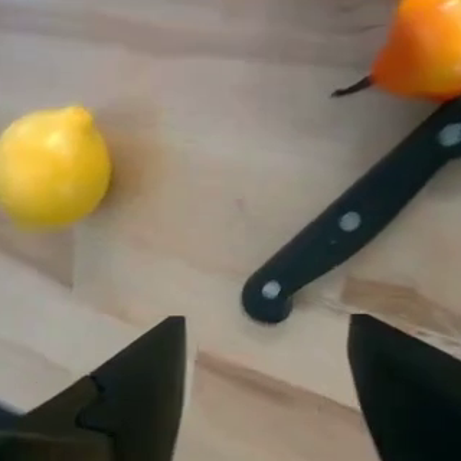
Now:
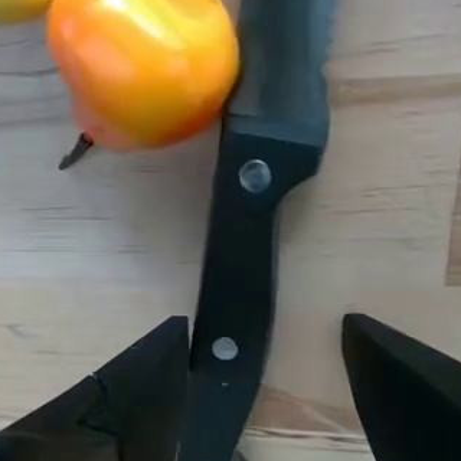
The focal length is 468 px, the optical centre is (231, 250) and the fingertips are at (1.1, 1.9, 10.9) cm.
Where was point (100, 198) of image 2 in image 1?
[349, 121]
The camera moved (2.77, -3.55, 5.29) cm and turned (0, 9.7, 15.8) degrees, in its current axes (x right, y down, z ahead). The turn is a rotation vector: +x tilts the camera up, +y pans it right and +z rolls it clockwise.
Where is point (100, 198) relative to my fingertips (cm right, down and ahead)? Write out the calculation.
Same point in image 1: (349, 121)
Lens distortion: small
With the camera's turn undone = (349, 121) rotated by (0, -9.7, -15.8) degrees = (230, 108)
Parallax in x = 230 - 100 = 130 px
Pixels from centre = 230 - 231 = -1 px
Depth = (focal length · move right - pixels from centre · move ahead) / parallax = (468 · 2.77 - (-1) · 5.29) / 130 = (1296.36 - (-5.29)) / 130 = 1301.65 / 130 = 10.0 cm
Right of the camera = (x - centre x) · depth / focal length = (100 - 231) · 10.0 / 468 = -2.8 cm
Down from the camera = (y - centre y) · depth / focal length = (198 - 250) · 10.0 / 468 = -1.1 cm
From the fingertips = (right, down, depth) - fingertips = (-2.8, -1.1, 10.0) - (1.1, 1.9, 10.9) = (-3.9, -3.0, -0.9) cm
Is that point where the fingertips would close? no
